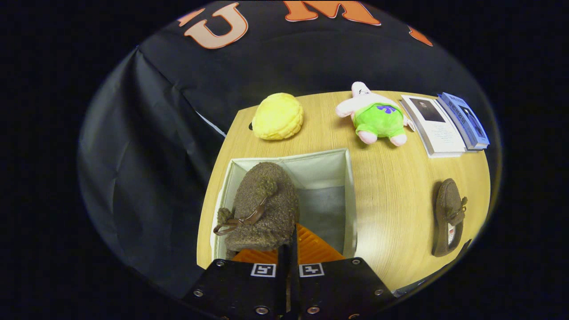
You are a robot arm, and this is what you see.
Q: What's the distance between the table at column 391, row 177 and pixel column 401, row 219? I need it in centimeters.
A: Roughly 11.9 centimeters in a straight line.
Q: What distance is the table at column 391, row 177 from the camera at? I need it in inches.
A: Somewhere near 11.2 inches.
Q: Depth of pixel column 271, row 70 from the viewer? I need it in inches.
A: Roughly 19.4 inches from the viewpoint.
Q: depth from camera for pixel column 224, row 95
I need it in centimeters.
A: Close to 64.6 centimeters.
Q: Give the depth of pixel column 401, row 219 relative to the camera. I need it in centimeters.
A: I'd estimate 23.0 centimeters.
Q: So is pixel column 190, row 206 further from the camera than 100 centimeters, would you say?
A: Nope.
